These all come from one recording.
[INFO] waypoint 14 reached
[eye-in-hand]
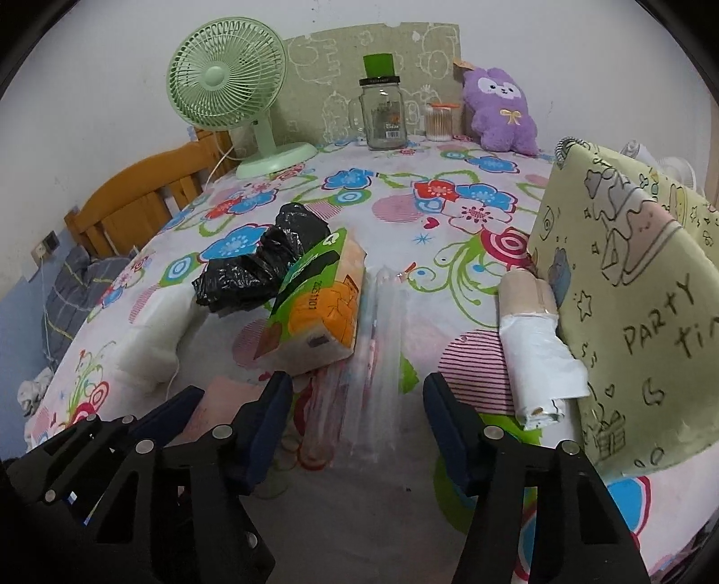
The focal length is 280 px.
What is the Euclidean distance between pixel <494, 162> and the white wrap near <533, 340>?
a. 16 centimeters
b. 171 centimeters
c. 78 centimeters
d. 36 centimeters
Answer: d
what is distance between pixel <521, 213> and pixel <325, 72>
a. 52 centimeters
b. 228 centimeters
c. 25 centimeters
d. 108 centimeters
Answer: a
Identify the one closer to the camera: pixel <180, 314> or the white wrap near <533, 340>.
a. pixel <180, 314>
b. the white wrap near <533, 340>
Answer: b
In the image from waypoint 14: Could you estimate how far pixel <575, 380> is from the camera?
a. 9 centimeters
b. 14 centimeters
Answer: a
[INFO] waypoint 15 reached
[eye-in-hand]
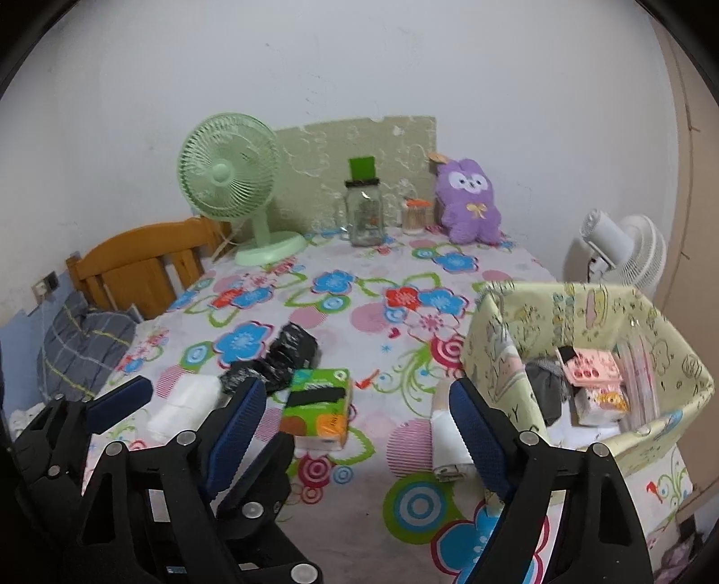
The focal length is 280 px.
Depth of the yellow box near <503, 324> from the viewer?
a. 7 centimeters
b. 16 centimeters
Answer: b
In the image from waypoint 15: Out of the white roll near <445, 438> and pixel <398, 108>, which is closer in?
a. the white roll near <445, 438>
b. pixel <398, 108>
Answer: a
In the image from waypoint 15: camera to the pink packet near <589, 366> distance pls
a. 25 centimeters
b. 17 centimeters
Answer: b
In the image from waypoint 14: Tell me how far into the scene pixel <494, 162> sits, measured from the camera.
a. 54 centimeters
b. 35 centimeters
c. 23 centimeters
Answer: b
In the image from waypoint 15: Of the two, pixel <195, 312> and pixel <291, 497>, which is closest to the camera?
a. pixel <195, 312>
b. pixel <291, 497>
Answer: b
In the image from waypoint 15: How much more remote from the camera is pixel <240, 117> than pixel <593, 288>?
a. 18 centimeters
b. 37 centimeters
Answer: a
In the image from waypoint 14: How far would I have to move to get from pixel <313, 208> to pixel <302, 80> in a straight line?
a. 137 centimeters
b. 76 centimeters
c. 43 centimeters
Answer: c
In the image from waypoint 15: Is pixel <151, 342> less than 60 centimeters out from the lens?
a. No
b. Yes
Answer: b
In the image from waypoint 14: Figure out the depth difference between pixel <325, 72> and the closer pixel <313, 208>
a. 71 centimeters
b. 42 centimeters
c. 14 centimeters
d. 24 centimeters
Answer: c
